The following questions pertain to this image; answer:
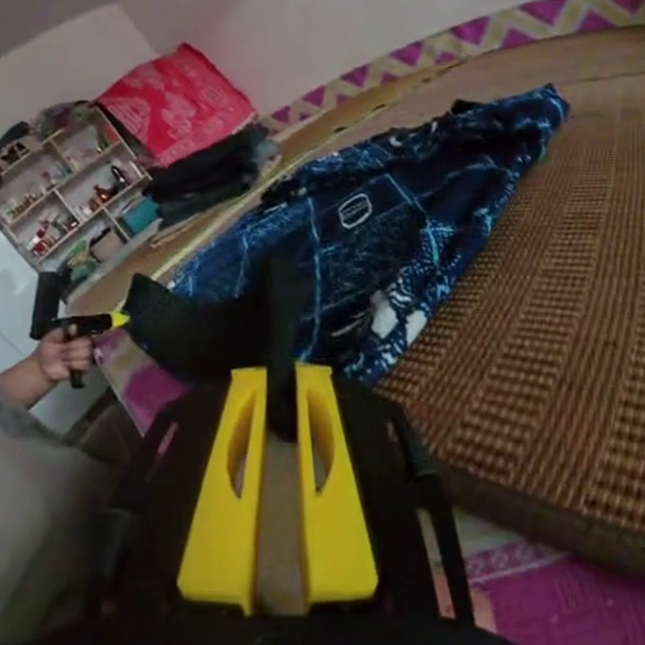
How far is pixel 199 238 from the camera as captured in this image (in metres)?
1.043

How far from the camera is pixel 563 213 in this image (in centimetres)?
33.1

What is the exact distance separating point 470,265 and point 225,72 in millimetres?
3783

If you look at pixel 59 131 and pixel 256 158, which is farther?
pixel 59 131

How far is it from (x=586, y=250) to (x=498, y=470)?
0.218 m

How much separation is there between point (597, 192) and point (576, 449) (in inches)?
12.12

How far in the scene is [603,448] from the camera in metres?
0.162

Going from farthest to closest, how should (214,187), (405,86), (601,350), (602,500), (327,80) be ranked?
(327,80), (405,86), (214,187), (601,350), (602,500)

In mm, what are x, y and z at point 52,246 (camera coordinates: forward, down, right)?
(2877, -804, -2518)

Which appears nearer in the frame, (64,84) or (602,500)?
(602,500)

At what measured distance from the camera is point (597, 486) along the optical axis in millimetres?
149

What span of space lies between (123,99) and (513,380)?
3.804 m

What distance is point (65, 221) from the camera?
294.4 centimetres

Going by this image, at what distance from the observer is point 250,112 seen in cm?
325.8

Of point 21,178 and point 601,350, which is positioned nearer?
point 601,350

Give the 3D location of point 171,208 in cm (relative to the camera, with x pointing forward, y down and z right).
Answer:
(116.7, -40.2, -50.5)

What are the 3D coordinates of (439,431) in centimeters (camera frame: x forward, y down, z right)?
(22.6, 6.9, 7.7)

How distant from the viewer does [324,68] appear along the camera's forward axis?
2.465m

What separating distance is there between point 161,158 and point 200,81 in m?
0.884

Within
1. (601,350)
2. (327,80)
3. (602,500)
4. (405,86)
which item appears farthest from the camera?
(327,80)

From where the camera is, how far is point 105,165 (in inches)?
120.54

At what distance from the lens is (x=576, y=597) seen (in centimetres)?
12.0

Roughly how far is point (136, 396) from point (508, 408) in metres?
0.430
